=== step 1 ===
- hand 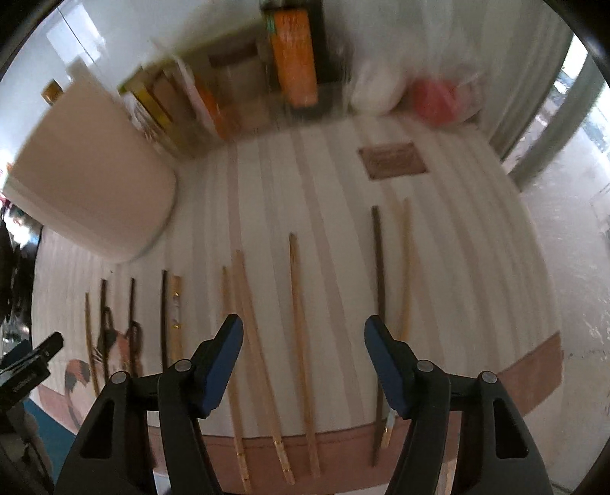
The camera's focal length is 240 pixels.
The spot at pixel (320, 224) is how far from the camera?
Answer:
Somewhere near 216 mm.
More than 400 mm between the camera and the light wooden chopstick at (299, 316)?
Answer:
No.
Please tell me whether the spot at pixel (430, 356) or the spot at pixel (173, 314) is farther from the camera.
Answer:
My answer is the spot at pixel (173, 314).
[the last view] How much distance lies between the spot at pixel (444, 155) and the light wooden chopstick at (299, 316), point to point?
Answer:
~240 mm
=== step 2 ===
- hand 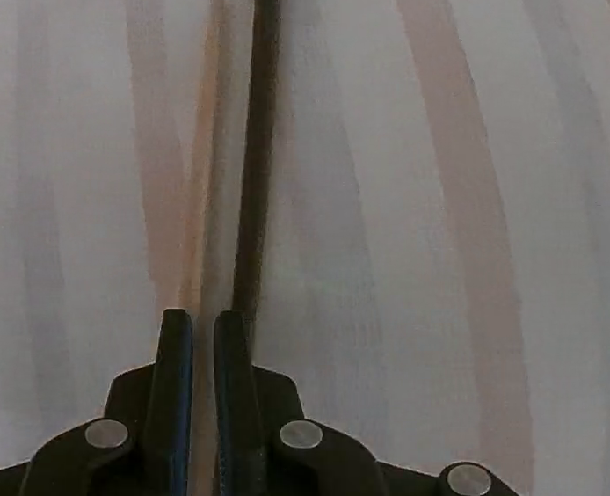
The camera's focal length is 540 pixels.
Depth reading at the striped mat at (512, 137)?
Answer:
It's 130 mm away.
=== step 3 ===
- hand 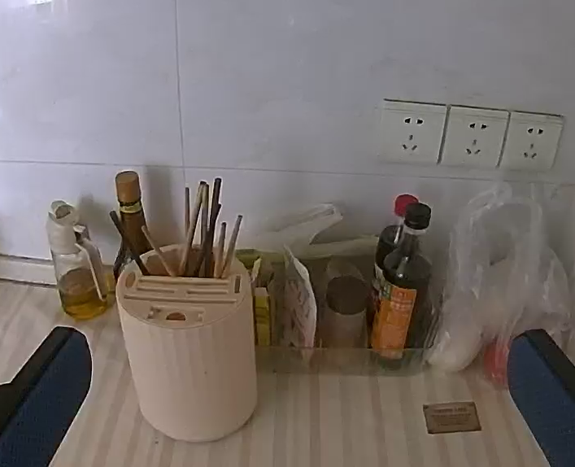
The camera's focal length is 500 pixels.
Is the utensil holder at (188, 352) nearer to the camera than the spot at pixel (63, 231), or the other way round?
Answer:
Closer: the utensil holder at (188, 352)
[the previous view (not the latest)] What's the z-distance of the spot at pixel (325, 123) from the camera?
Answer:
About 137 mm from the camera.
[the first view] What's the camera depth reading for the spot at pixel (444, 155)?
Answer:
224 mm or so.
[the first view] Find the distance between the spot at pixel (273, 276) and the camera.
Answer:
Roughly 207 mm.
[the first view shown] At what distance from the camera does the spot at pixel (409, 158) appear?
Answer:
Somewhere near 227 mm.
